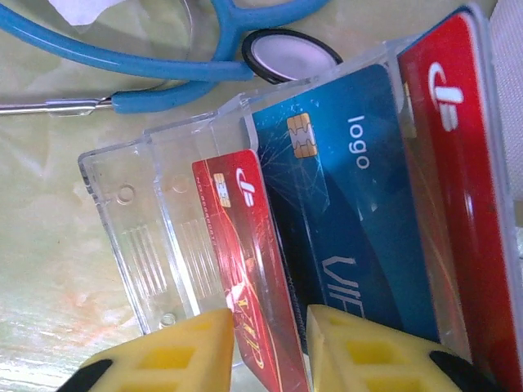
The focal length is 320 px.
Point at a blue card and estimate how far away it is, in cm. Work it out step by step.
Location: (331, 153)
Edge pixels: (319, 86), (361, 315)
Span in pixels = √((361 - 319)² + (315 - 86)²) = 233 px
True span ≈ 5.8 cm
Depth = focal length · true span / span in pixels = 320 · 5.8 / 233 = 8.0 cm
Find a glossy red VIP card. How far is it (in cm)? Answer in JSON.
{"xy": [230, 183], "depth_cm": 9.1}
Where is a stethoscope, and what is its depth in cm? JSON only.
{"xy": [280, 55], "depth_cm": 13.9}
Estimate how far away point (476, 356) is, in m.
0.06
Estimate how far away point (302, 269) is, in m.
0.10
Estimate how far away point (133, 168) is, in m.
0.14
